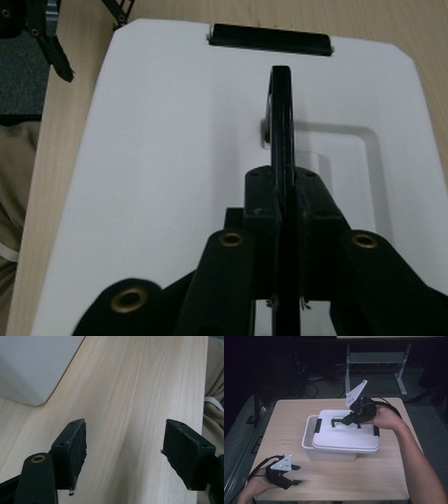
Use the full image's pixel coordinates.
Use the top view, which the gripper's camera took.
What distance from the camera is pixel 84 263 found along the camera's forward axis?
0.099m

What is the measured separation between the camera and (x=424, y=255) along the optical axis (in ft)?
0.352

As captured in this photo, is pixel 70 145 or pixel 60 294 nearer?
pixel 60 294

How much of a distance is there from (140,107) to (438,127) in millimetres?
417

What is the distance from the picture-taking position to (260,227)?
7.3 cm

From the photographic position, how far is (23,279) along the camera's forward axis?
30.7 cm

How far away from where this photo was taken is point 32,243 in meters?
0.318

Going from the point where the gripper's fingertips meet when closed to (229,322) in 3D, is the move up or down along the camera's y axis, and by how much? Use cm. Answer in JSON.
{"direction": "down", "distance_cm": 1.8}

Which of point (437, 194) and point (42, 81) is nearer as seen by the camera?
point (437, 194)

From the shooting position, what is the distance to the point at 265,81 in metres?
0.144

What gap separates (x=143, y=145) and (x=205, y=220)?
0.040m

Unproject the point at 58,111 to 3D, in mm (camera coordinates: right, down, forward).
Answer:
(-192, -66, 369)

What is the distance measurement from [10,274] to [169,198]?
41.3cm

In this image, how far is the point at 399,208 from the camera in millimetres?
117

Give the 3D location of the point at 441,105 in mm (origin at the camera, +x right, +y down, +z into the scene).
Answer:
(305, -87, 400)

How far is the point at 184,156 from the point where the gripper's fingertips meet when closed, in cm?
3.7

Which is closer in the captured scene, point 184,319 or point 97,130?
point 184,319

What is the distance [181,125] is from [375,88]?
0.318ft

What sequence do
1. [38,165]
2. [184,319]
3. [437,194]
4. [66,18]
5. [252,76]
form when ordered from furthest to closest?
[66,18] > [38,165] > [252,76] > [437,194] > [184,319]

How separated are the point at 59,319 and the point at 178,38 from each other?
0.416 ft

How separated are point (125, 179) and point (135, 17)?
1.257 feet

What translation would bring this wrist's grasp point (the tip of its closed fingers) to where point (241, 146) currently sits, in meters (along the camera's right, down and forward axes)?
(-0.011, -0.015, 0.015)

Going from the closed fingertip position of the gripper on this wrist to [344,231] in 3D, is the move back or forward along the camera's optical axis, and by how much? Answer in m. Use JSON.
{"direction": "back", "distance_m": 0.042}

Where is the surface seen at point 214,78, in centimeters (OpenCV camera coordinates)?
(-0.4, -4.1, 14.3)

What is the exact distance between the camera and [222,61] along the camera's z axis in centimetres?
14.8

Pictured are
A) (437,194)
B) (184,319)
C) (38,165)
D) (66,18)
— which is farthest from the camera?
(66,18)

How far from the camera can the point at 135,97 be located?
5.26 inches
